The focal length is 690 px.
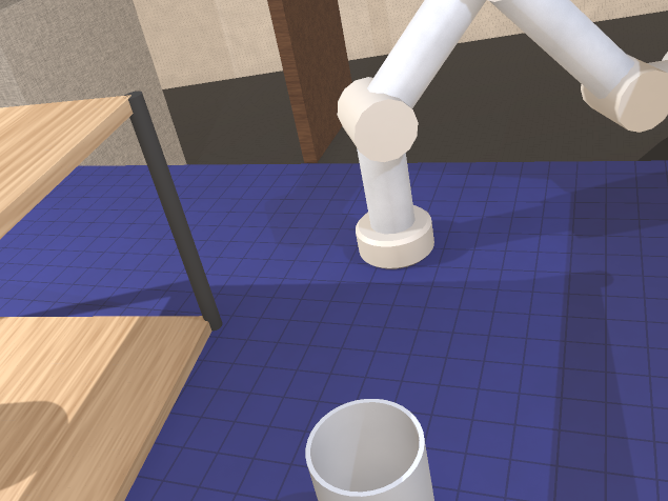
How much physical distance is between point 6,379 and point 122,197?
0.37 m

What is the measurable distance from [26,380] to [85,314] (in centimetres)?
11.0

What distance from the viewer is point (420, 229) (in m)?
0.70

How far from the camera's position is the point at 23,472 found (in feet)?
1.82

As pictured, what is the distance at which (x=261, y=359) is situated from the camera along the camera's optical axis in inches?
24.94

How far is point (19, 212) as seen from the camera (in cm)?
42.7

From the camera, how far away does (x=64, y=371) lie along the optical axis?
0.65 meters

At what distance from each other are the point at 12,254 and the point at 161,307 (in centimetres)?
28.5

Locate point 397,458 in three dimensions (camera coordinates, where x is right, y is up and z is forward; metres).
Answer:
(0.043, -0.140, 0.467)

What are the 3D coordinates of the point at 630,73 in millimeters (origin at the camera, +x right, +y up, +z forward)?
(282, 168, 641)

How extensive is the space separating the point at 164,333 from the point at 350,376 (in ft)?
0.65

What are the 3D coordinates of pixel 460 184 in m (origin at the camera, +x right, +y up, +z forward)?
(0.153, 0.080, 0.827)

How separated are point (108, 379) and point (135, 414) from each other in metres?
0.06

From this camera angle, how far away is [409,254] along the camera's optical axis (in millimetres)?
697

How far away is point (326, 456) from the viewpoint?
0.45 meters

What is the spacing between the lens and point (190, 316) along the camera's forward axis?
0.69m

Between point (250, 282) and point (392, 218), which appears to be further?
point (250, 282)

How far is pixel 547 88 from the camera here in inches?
106.16

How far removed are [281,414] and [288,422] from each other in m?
0.01
